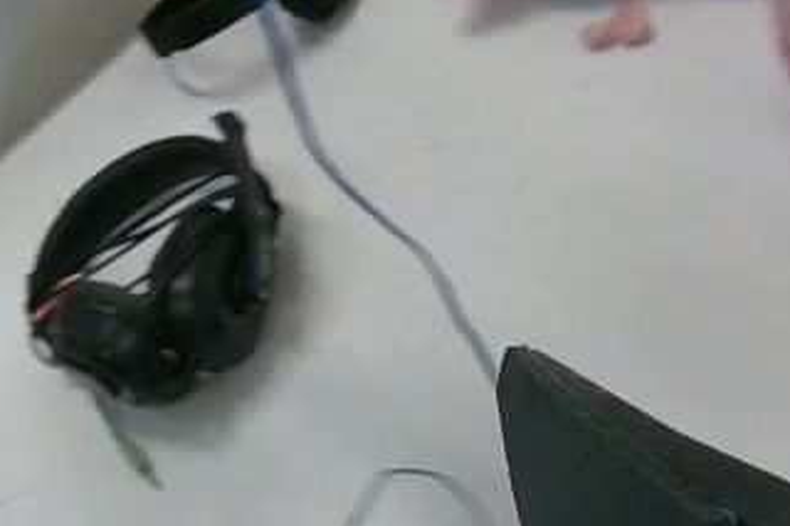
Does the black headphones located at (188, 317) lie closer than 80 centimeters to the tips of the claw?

Yes.

